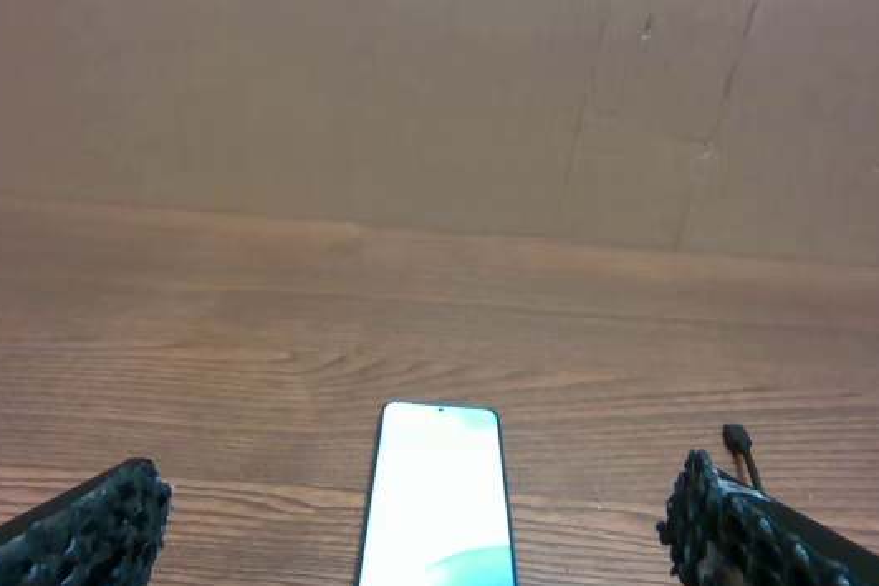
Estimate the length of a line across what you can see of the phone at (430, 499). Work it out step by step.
True span ≈ 7.4 cm
Edge pixels: (369, 499), (507, 499)
Apparent span = 507 - 369 = 138 px
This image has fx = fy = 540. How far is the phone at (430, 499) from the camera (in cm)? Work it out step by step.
Distance = focal length · true span / apparent span = 540 · 7.4 / 138 = 29.0 cm
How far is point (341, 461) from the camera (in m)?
0.315
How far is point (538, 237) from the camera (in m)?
0.626
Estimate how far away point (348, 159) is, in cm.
58.7
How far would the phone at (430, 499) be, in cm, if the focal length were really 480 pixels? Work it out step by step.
Distance = focal length · true span / apparent span = 480 · 7.4 / 138 = 25.7 cm
